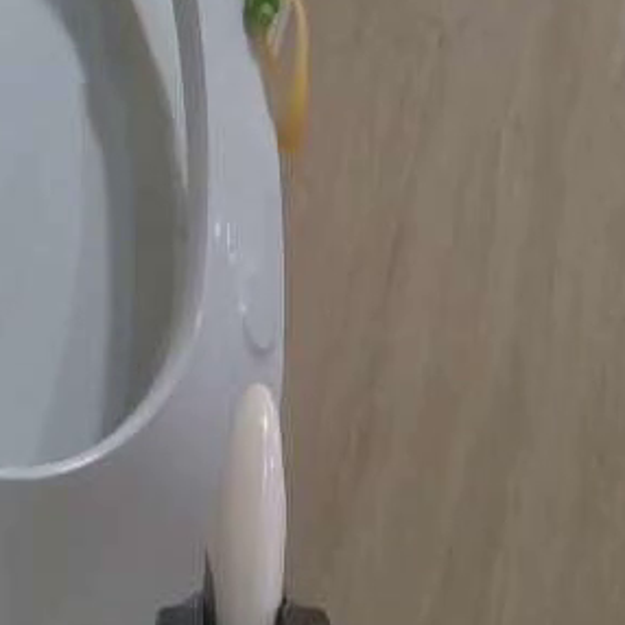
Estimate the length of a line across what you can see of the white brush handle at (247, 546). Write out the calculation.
Real size ≈ 2.0 cm
Edge pixels: (210, 546), (282, 546)
Apparent size = 282 − 210 = 72 px
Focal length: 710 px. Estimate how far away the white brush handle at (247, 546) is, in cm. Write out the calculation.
Depth = focal length × real size / apparent size = 710 × 2.0 / 72 = 19.7 cm
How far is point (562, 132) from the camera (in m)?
0.73
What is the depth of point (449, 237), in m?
0.78
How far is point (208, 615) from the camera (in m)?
0.20
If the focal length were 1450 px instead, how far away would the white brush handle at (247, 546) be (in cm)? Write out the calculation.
Depth = focal length × real size / apparent size = 1450 × 2.0 / 72 = 40.3 cm
